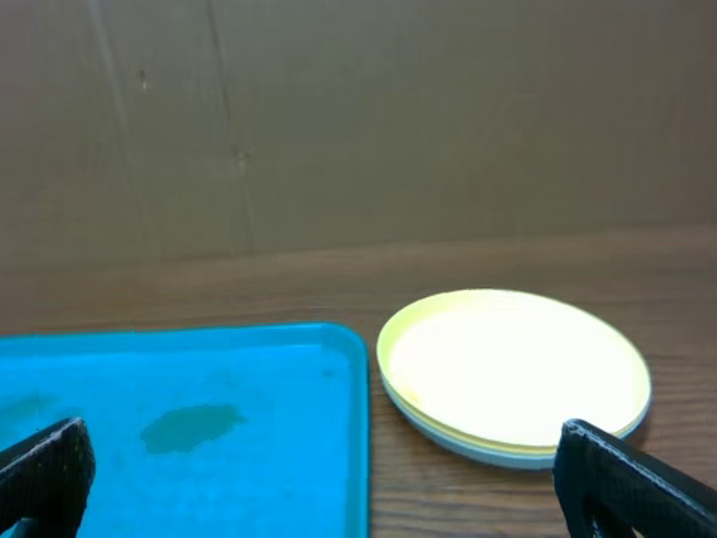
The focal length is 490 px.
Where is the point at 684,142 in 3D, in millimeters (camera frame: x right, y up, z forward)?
(370, 144, 577)

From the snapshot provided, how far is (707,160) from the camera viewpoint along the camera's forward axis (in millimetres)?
584

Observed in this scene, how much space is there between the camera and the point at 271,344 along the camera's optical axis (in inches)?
17.39

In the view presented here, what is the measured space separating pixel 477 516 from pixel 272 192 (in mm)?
447

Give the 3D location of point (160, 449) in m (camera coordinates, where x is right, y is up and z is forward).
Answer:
(-0.142, -0.129, 0.337)

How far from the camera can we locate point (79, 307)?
0.55 meters

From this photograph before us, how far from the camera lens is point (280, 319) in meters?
0.49

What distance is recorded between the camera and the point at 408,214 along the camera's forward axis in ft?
2.04

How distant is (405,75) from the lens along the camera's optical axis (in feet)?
1.82

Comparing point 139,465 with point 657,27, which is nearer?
point 139,465

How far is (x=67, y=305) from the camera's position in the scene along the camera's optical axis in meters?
0.56

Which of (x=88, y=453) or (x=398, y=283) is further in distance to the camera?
(x=398, y=283)

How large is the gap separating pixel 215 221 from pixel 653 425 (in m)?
0.52

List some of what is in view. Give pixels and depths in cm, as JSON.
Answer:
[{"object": "brown cardboard wall", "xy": [326, 121], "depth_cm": 57.7}]

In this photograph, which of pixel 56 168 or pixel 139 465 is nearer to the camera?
pixel 139 465

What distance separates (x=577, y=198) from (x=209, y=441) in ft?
1.65

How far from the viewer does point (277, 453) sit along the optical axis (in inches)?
12.91

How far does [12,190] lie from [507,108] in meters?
0.65
